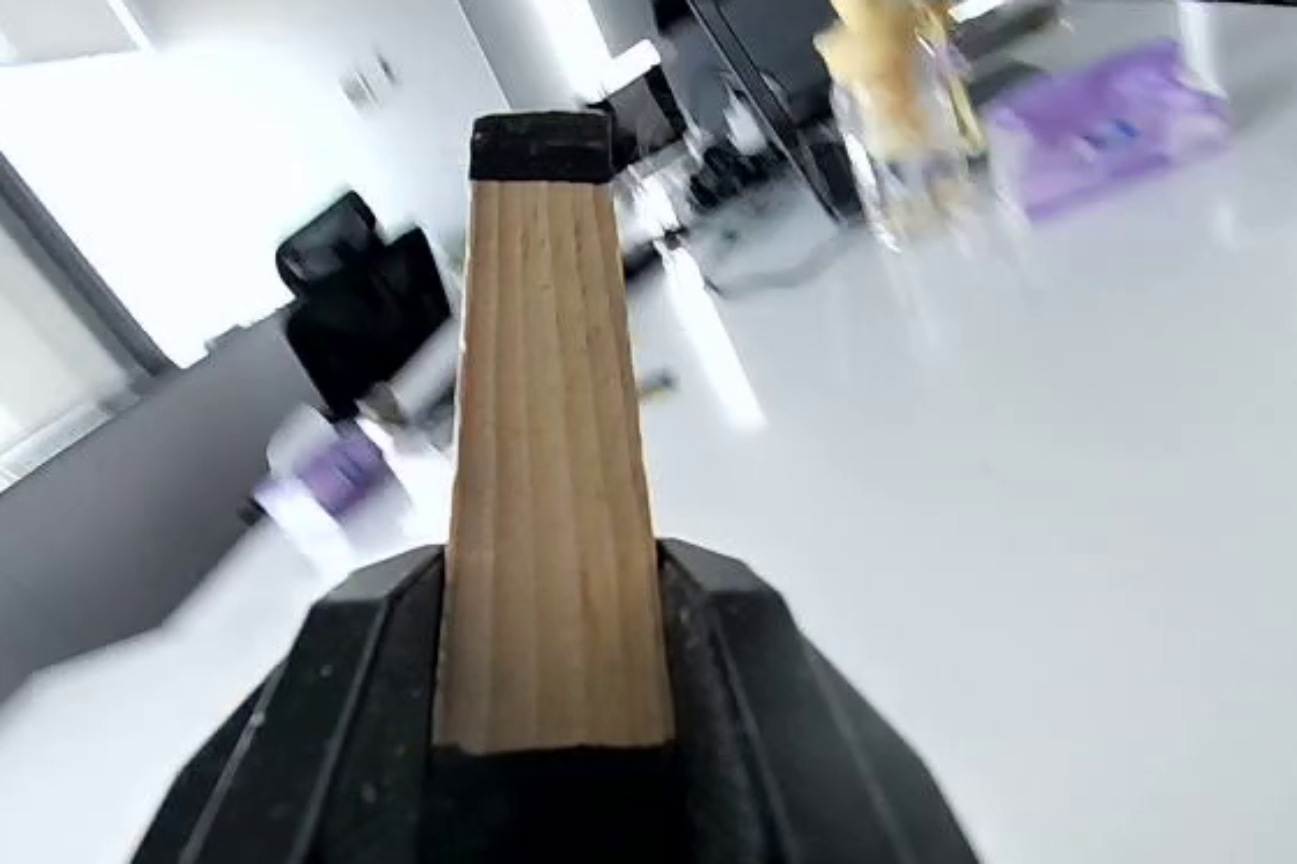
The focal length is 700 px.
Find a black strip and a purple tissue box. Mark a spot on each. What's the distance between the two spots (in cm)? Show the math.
Black strip: at (513, 144), depth ≈ 13.3 cm
Purple tissue box: at (1080, 133), depth ≈ 47.0 cm
Gap in the image plane ≈ 40.0 cm
Depth gap = 47.0 - 13.3 = 33.7 cm
Straight-line distance = √(gap in the image plane² + depth gap²) = √(40.0² + 33.7²) = 52.3 cm
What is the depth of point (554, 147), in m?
0.133
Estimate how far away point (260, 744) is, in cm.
6.1
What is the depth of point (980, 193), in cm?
54.4
